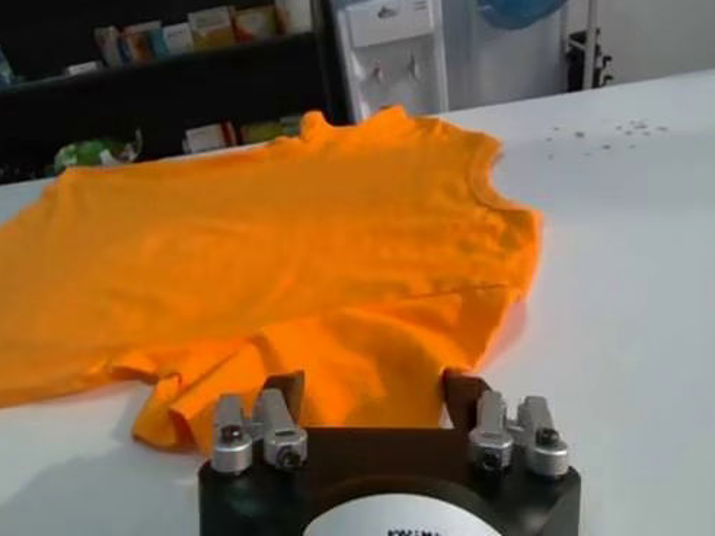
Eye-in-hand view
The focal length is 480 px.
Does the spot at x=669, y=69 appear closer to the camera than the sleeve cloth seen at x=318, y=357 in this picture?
no
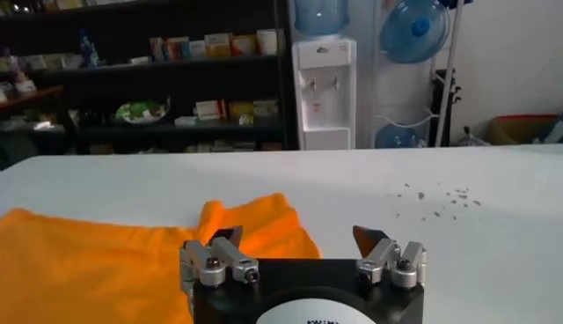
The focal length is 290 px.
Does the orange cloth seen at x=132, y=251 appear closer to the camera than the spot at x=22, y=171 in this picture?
yes
